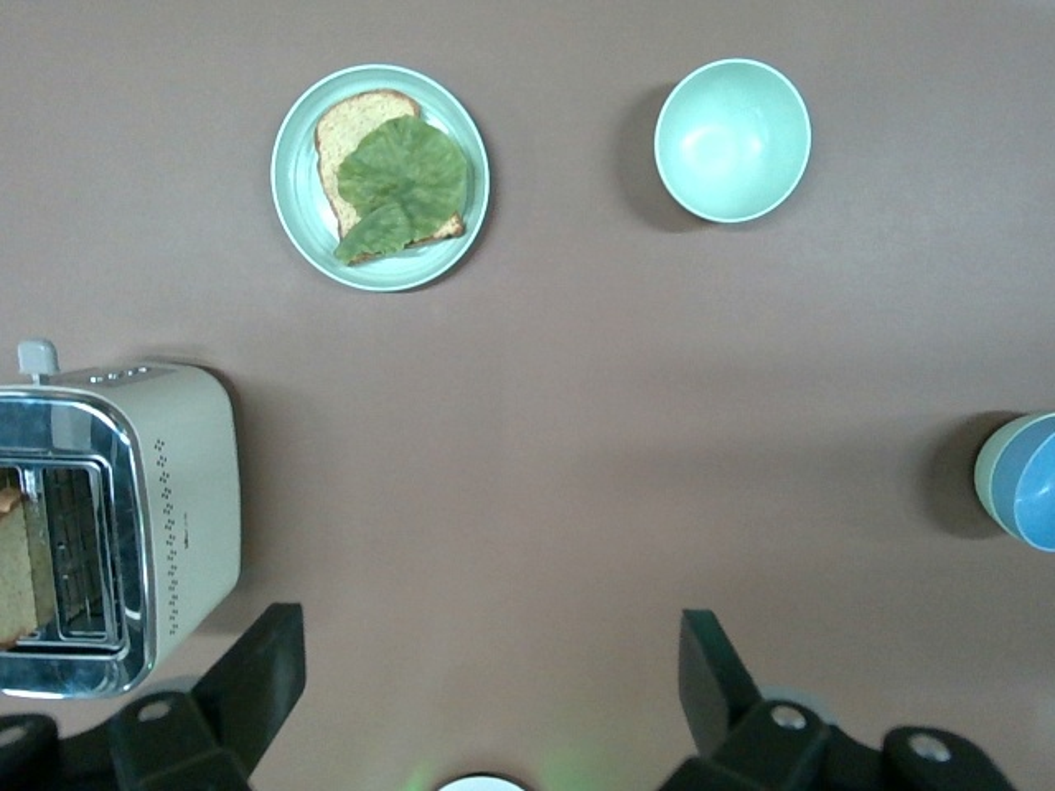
Q: Which vertical rule-of-thirds line is the plate @ <305, 215> nearer to: right or left?
A: Left
Q: If you push the plate @ <305, 215> toward the centre of the photo, on which side of it are you, left or right?
A: Left
